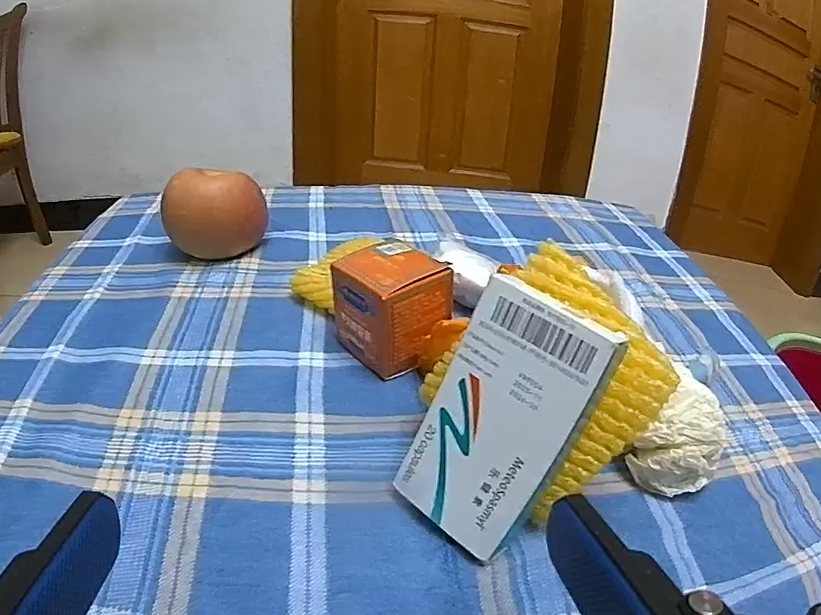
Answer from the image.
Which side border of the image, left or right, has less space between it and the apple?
left
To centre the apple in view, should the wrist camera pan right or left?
left
